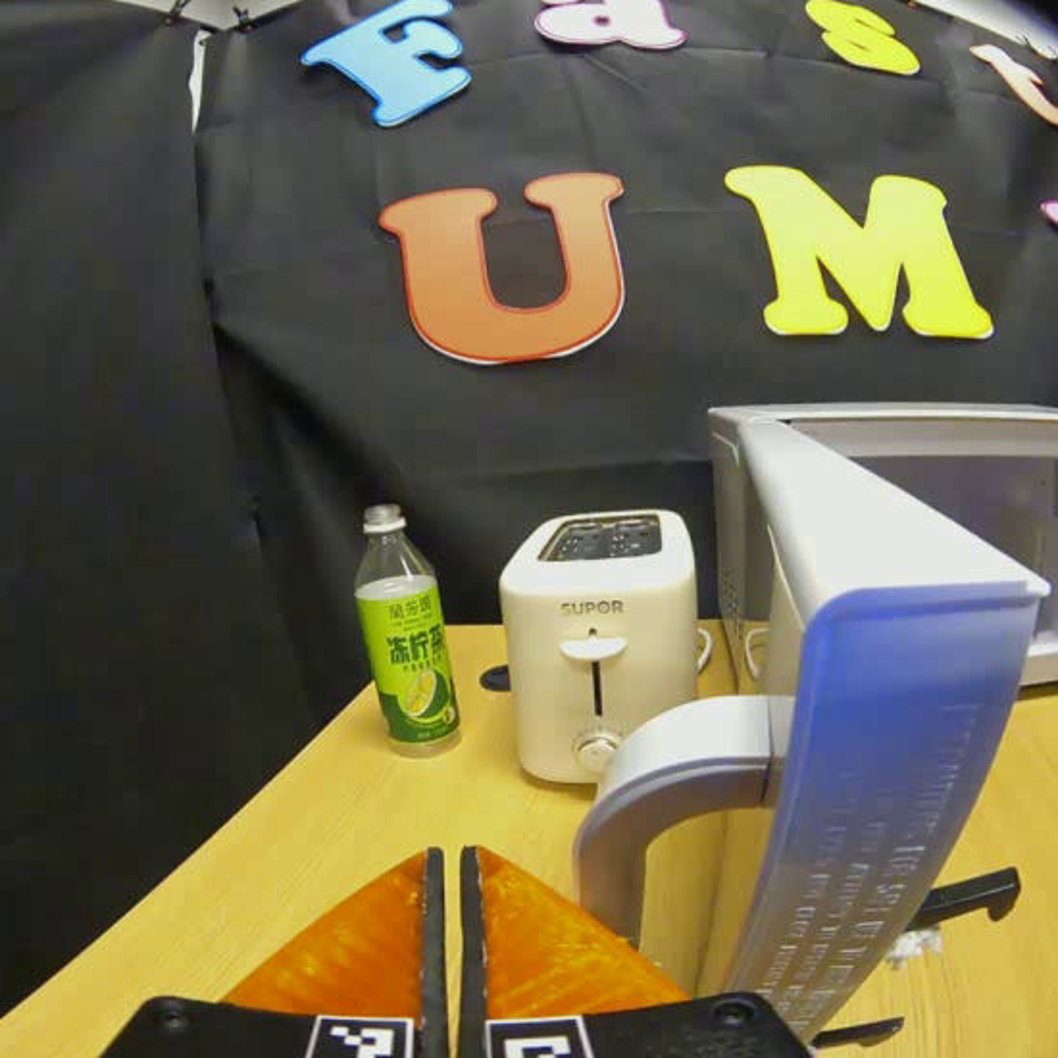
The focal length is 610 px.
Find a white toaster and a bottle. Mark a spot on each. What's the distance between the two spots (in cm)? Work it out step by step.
White toaster: pixel (601, 579), depth ≈ 33.7 cm
Bottle: pixel (395, 576), depth ≈ 41.1 cm
Gap across the image ≈ 12.4 cm
Depth gap = 41.1 − 33.7 = 7.4 cm
Total distance = √(gap across the image² + depth gap²) = √(12.4² + 7.4²) = 14.4 cm
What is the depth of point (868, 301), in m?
0.568
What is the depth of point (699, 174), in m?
0.563
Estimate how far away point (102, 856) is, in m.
0.604
